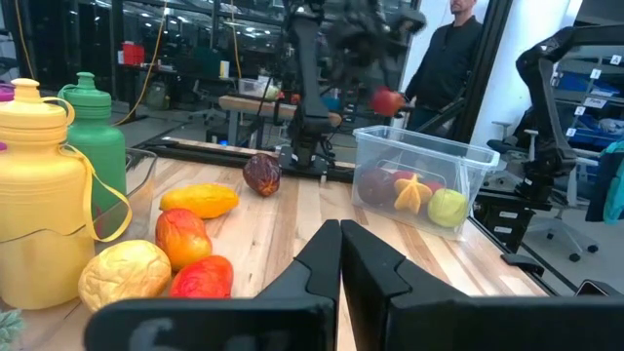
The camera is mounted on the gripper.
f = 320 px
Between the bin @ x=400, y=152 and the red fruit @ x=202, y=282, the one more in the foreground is the red fruit.
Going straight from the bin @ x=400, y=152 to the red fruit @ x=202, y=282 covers 40 centimetres.
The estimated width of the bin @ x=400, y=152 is 22 centimetres.
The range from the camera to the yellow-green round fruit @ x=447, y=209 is 55 centimetres.
